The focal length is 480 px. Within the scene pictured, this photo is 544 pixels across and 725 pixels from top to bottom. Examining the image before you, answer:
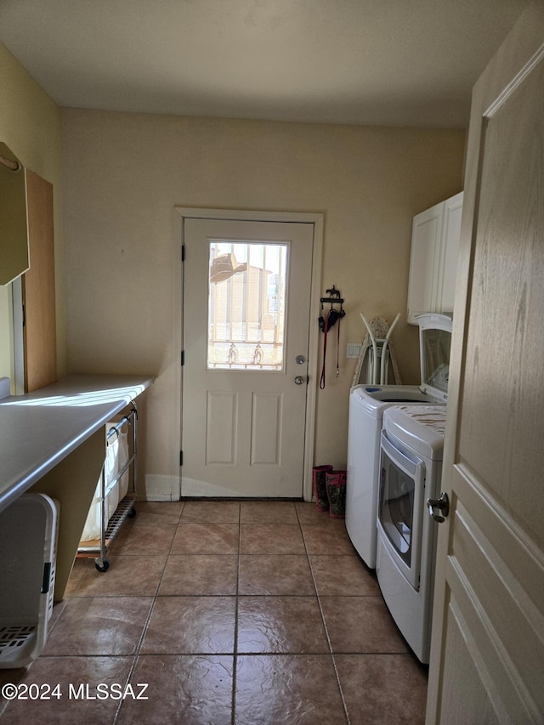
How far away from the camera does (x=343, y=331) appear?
11.2 feet

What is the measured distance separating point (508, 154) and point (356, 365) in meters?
2.54

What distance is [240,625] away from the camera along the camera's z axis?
7.01ft

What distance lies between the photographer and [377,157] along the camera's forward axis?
3.29 metres

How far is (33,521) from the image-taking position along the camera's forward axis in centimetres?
196

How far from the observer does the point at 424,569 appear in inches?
73.2

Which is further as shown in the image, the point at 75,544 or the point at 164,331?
the point at 164,331

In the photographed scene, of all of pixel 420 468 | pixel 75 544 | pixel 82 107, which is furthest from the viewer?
pixel 82 107

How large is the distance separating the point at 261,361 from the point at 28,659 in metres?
2.14

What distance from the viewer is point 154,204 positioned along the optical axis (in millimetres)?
3246

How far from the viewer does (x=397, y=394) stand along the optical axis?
9.43 feet

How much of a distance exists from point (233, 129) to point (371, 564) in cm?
285

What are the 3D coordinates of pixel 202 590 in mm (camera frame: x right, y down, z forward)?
(-349, 1147, 2402)

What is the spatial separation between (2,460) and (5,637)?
3.01ft

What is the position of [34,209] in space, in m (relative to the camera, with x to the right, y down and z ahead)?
(-1.34, -0.86, 2.69)

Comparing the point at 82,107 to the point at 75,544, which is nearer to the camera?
the point at 75,544

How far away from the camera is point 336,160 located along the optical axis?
129 inches

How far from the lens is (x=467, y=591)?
3.48 feet

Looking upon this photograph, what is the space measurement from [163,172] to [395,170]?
159 centimetres

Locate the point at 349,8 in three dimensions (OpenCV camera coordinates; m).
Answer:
(0.33, -1.48, 2.00)

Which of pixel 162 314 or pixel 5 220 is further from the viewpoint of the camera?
pixel 162 314

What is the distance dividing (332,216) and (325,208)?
7 centimetres

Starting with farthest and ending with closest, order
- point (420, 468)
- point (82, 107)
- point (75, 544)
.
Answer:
point (82, 107)
point (75, 544)
point (420, 468)
